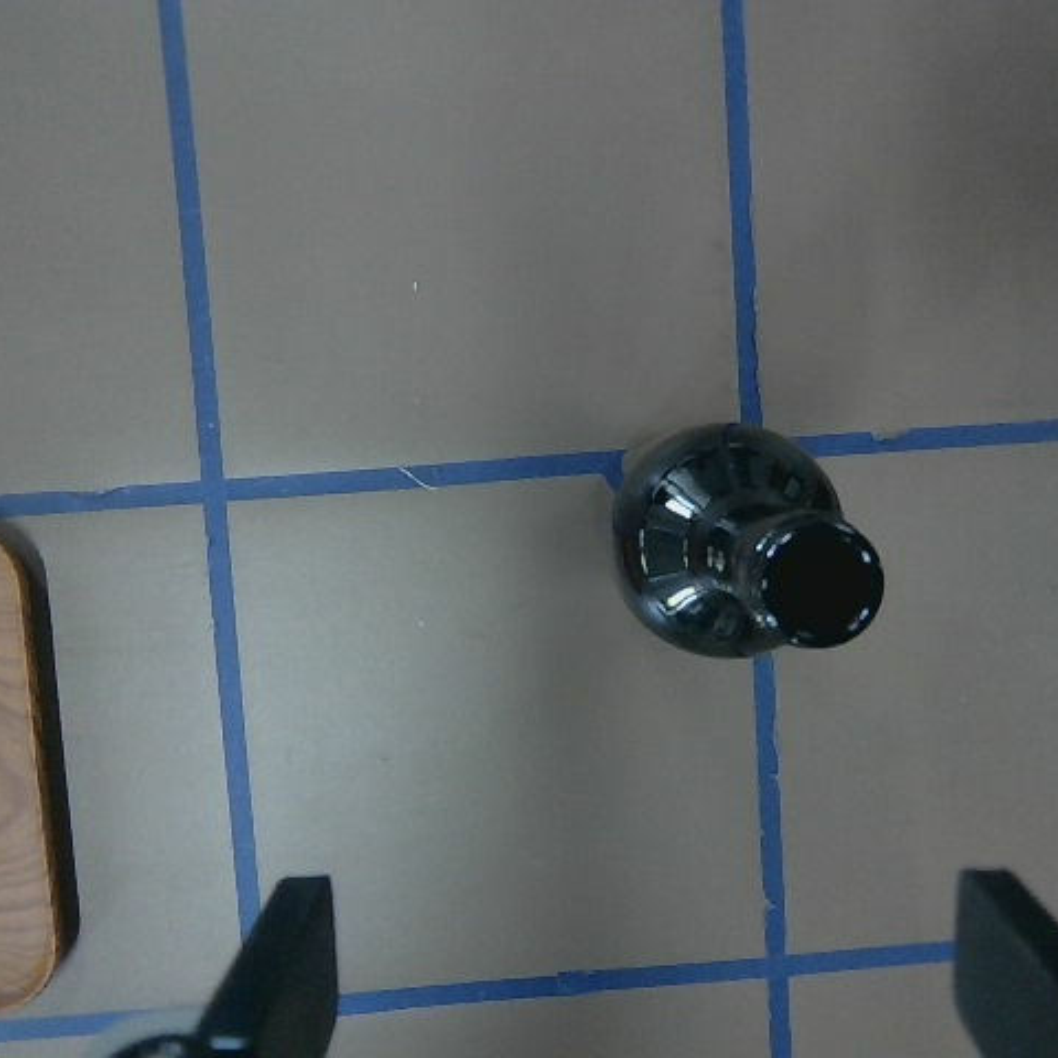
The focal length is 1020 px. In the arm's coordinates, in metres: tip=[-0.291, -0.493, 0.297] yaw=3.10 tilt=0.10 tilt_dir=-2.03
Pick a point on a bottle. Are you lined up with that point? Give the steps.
Bottle: pixel (741, 560)
Where the gripper would land: (566, 642)
Gap right in the image ~ 0.032 m
Gap up in the image ~ 0.049 m
Image right, in the arm's axes = (cos(yaw), sin(yaw)) = (cos(3.10), sin(3.10)) = (-0.999, 0.042)
Image up, in the arm's axes = (-sin(yaw), cos(yaw)) = (-0.042, -0.999)
Move = gap right * image right + gap up * image up = 0.032 * (-0.999, 0.042) + 0.049 * (-0.042, -0.999) = (-0.034, -0.048) m
Goal = tip + move = (-0.291, -0.493) + (-0.034, -0.048) = (-0.325, -0.541) m
Distance to move = sqrt((-0.034)**2 + (-0.048)**2) = 0.059 m
Lined up (within 0.02 m)? 0.059 >= 0.02, so no
